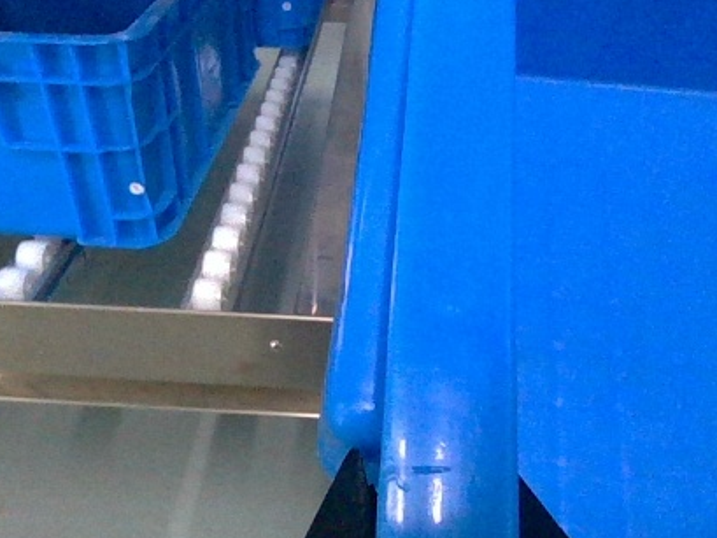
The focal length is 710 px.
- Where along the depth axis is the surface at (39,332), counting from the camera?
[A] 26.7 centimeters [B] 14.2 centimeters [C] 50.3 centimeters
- [C]
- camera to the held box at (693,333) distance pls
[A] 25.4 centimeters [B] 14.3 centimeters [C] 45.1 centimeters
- [A]
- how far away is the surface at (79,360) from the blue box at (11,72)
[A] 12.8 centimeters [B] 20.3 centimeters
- [B]
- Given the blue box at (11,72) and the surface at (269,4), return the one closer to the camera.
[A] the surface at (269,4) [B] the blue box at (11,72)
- [B]
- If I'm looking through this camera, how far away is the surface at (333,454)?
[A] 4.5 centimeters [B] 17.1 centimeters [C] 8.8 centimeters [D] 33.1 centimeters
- [C]
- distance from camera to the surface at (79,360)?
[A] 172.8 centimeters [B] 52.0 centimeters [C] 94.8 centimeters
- [B]
